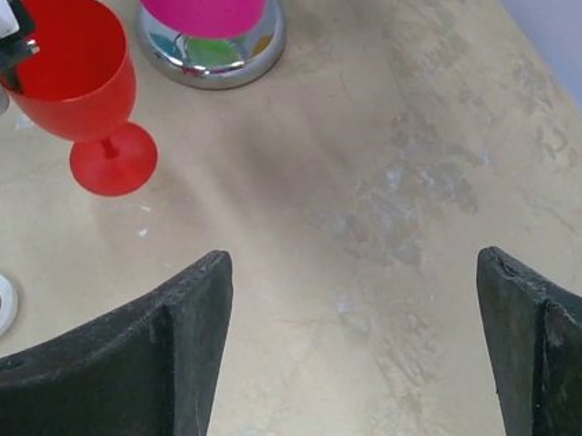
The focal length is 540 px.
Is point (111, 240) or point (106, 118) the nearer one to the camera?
point (106, 118)

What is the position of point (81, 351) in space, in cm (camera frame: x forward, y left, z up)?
(8.8, 3.2, -2.1)

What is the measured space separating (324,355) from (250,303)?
0.254 ft

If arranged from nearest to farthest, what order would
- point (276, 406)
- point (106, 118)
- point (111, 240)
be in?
point (106, 118) → point (276, 406) → point (111, 240)

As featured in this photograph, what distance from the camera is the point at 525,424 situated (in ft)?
0.352

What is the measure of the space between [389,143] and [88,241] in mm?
291

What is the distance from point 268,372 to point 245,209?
0.476ft

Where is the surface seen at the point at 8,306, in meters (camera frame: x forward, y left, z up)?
(0.450, 0.219, -0.069)

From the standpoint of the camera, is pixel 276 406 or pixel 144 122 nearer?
pixel 276 406

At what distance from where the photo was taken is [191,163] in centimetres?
51.2

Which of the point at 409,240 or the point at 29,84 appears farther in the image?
the point at 409,240

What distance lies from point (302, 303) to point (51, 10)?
292 millimetres

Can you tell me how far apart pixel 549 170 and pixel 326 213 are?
0.244 metres

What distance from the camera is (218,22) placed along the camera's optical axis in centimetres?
34.0

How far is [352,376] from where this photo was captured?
45.7 centimetres

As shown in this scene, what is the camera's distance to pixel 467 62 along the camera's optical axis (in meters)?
0.575

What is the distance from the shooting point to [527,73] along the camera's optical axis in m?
0.576

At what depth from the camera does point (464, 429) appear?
448 mm

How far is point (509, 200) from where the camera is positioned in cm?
52.2

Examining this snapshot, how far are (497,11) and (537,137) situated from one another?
6.63 inches

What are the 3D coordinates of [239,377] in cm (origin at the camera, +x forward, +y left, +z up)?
(45.2, 4.1, -13.0)

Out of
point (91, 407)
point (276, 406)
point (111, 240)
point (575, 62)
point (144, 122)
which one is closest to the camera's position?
point (91, 407)

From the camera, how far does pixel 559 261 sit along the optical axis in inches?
19.84
